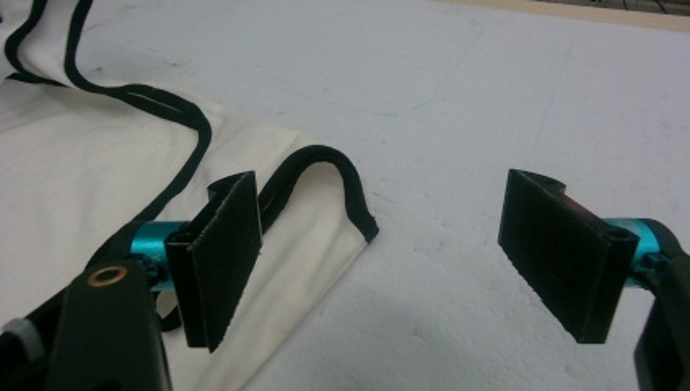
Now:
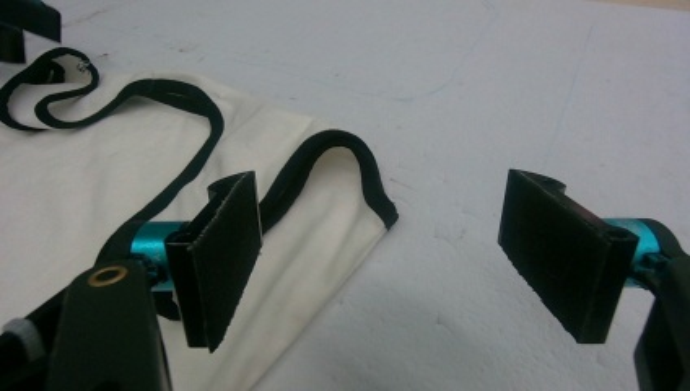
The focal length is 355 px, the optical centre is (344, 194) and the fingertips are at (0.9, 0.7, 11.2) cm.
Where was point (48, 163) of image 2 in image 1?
[39, 177]
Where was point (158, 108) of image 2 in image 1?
[149, 122]
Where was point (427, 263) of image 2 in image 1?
[405, 275]
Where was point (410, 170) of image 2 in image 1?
[393, 184]
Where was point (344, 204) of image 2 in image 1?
[326, 218]
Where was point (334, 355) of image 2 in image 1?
[313, 367]
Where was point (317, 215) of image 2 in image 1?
[300, 229]
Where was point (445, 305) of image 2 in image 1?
[422, 316]
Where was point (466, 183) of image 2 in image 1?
[446, 197]
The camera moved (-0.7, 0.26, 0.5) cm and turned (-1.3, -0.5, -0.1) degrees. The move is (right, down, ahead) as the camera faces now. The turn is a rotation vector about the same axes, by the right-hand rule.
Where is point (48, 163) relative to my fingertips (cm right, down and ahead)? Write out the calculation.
Same point in image 1: (39, 177)
Lens distortion: small
Corrected for the turn = (39, 177) rotated by (1.3, 0.5, 0.1) degrees = (44, 169)
Shift in y = 169 − 163 = 6 px, too small to triangulate
Estimated depth ≈ 21.9 cm
Right of the camera ≈ -18.5 cm
Down from the camera ≈ -1.9 cm
Offset = (right, down, depth) − fingertips = (-18.5, -1.9, 21.9) − (0.9, 0.7, 11.2) = (-19.4, -2.6, 10.7) cm
Would closing now pinch that exact spot? no
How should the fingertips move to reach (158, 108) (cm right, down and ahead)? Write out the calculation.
Same point in image 1: (149, 122)
Lens distortion: small
Corrected for the turn = (149, 122) rotated by (1.3, 0.5, 0.1) degrees = (152, 114)
Shift in x = 152 − 158 = -6 px, too small to triangulate
Estimated depth ≈ 25.0 cm
Right of the camera ≈ -13.2 cm
Down from the camera ≈ -6.2 cm
Offset = (right, down, depth) − fingertips = (-13.2, -6.2, 25.0) − (0.9, 0.7, 11.2) = (-14.1, -6.9, 13.8) cm
Would closing now pinch that exact spot? no
